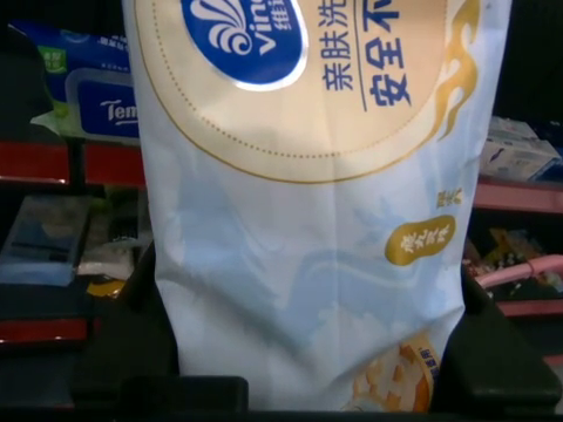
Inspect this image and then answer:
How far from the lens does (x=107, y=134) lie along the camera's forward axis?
0.360 metres

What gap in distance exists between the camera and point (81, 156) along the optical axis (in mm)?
377

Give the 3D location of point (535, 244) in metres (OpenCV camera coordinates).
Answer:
(0.701, 0.093, 1.137)

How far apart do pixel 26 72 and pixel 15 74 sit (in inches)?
0.45

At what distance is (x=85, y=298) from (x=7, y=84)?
0.407 meters

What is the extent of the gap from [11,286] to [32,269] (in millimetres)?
49

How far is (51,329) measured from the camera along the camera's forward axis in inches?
25.44

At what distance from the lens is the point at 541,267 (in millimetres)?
568

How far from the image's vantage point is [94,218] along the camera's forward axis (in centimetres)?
72.4

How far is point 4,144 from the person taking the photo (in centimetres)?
35.2

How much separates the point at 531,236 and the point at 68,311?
3.902 ft

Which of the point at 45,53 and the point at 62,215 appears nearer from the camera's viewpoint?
the point at 45,53

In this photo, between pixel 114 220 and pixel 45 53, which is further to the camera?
pixel 114 220

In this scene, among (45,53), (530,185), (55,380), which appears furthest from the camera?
(55,380)

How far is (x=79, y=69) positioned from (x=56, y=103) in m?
0.045

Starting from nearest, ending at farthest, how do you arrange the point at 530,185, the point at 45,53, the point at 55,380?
the point at 45,53
the point at 530,185
the point at 55,380

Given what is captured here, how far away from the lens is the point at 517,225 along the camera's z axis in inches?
44.89

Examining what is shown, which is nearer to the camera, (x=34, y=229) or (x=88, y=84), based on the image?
(x=88, y=84)

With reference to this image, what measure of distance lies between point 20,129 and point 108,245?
14.64 inches

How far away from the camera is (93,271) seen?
678 millimetres

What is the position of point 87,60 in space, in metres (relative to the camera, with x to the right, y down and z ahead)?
(-0.162, -0.125, 0.313)

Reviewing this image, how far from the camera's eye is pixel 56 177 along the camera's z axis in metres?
0.376

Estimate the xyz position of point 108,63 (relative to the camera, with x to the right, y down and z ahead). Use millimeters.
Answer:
(-146, -124, 318)
